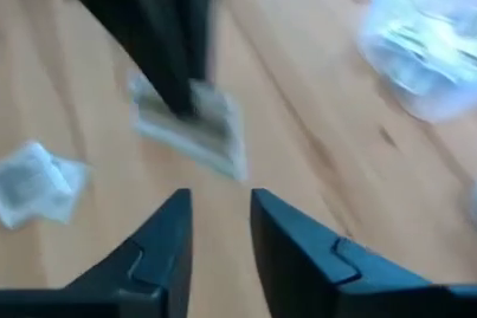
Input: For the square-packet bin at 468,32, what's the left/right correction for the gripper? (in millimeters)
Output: Right: 280 mm.
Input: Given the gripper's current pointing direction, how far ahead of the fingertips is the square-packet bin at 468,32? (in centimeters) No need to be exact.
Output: 33 cm.
